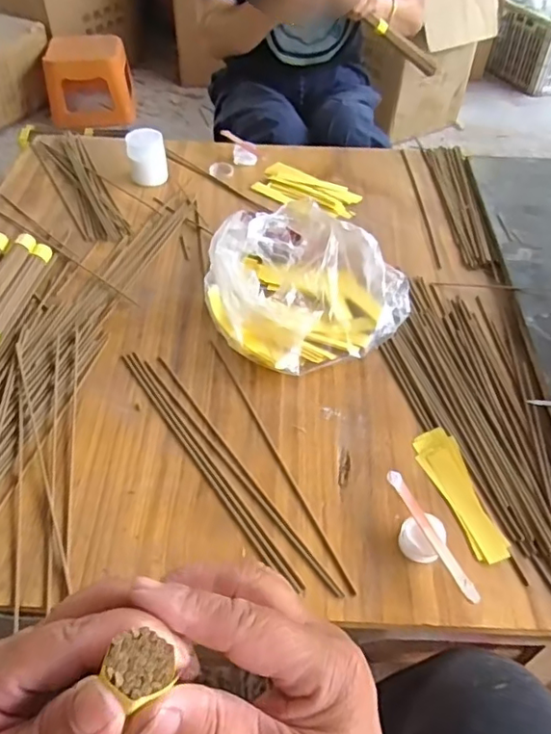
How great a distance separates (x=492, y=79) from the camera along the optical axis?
2161 mm

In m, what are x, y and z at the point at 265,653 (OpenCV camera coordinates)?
(-0.003, 0.097, 0.191)

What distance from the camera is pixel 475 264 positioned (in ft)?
2.424

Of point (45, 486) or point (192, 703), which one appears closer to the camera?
point (192, 703)

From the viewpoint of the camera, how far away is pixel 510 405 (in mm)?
586

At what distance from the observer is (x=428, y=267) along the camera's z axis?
29.12 inches

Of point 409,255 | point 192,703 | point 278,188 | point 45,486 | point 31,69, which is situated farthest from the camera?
point 31,69

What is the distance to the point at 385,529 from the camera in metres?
0.497

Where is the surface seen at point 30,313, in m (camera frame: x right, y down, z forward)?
(-0.283, -0.062, 0.654)

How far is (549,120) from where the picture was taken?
1.962m

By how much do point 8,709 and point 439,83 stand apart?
193.4cm

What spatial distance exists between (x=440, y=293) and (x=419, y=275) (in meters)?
0.040

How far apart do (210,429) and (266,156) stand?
1.717 feet

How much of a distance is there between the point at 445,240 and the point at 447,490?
391mm

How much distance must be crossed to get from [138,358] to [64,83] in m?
1.537

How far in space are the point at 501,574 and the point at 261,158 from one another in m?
0.693

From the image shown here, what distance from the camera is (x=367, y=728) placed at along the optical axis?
19.5 centimetres

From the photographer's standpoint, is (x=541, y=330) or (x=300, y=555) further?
(x=541, y=330)

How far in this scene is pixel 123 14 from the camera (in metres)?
2.066

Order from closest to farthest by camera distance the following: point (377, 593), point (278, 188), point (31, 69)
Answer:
1. point (377, 593)
2. point (278, 188)
3. point (31, 69)

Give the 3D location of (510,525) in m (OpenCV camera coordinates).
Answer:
(0.206, 0.139, 0.498)

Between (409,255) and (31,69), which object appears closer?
(409,255)

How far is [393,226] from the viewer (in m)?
0.800
